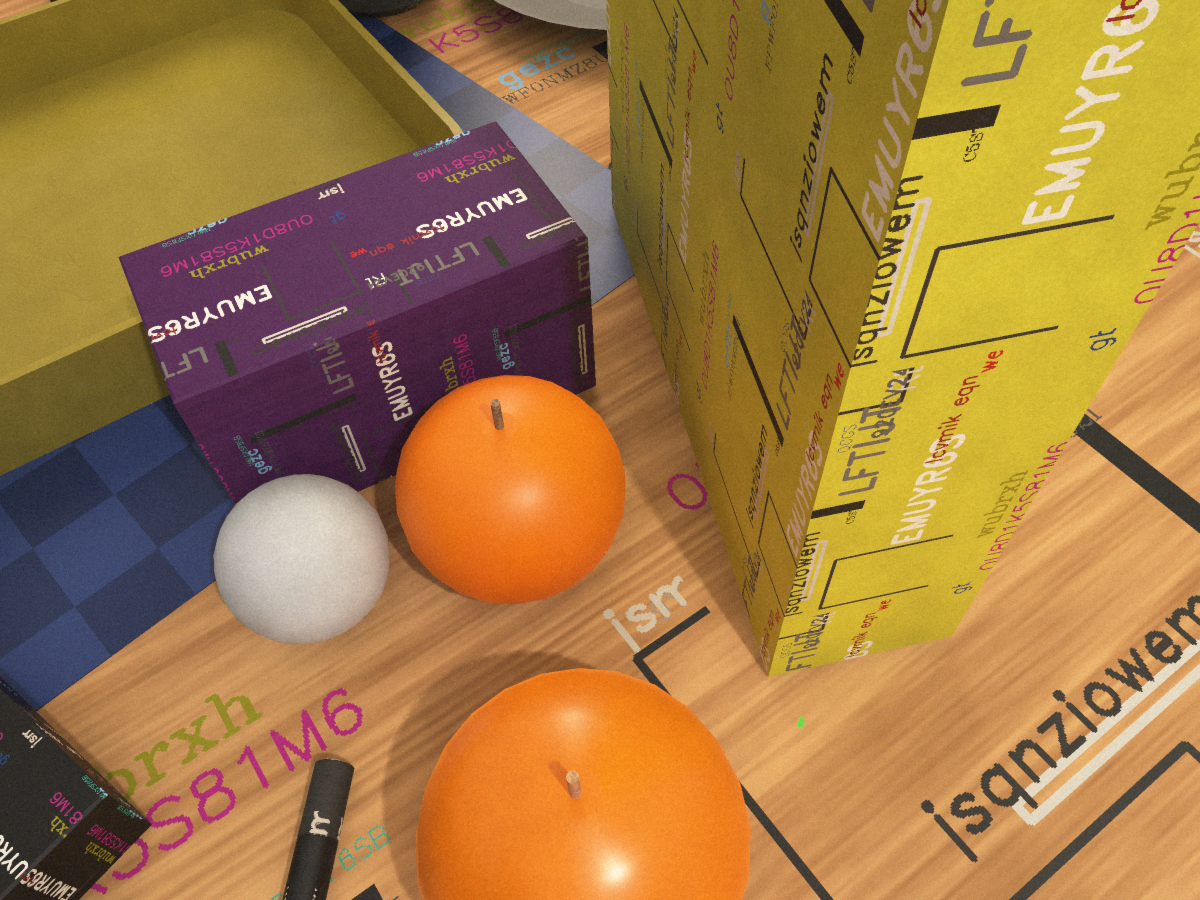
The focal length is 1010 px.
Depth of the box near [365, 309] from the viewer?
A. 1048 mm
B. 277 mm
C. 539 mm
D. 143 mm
B
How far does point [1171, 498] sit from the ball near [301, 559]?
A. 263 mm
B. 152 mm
A
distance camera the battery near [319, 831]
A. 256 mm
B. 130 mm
A
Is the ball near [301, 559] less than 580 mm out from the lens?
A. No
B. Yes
B
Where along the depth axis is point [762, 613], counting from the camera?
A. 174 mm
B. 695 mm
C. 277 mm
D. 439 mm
C
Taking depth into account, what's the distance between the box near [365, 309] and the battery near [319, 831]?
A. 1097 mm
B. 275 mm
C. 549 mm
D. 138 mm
D
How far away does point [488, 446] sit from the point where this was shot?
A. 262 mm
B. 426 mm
A
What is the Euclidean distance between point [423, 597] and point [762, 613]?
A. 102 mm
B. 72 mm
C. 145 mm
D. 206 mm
A
